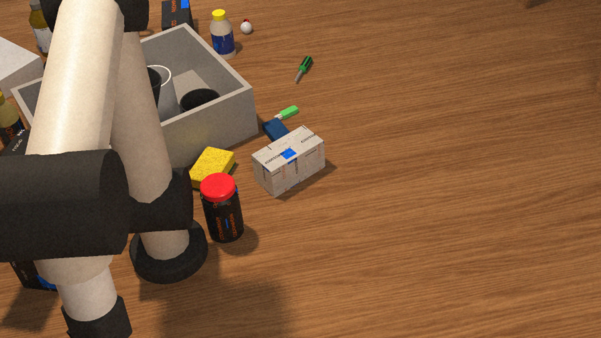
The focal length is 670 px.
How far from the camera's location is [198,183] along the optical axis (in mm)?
1279

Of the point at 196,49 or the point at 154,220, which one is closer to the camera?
the point at 154,220

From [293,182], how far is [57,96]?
651 millimetres

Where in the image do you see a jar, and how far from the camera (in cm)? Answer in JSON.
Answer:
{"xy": [222, 207], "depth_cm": 112.8}

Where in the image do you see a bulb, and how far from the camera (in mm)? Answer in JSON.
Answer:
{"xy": [246, 26], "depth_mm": 1663}

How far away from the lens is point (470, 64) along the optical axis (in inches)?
60.55

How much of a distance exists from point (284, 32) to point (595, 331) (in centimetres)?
100.6

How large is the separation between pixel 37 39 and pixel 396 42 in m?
0.871

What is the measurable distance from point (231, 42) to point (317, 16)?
263 mm

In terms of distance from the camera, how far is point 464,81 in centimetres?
149.3

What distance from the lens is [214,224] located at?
116.1 cm

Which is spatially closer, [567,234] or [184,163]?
[567,234]

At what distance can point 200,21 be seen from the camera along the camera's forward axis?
173.9cm

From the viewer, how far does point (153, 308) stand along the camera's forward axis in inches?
43.69

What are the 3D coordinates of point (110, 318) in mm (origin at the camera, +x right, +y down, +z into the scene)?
(-205, 161, 724)

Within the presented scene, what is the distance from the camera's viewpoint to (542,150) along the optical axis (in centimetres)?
132.1

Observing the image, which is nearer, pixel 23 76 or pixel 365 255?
pixel 365 255

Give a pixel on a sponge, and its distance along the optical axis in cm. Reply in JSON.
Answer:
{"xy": [211, 165], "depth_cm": 130.0}

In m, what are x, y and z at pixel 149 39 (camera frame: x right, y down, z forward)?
(-0.332, -0.285, 1.473)

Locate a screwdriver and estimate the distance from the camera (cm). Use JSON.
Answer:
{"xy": [304, 66], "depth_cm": 153.9}

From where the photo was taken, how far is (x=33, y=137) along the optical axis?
658 mm
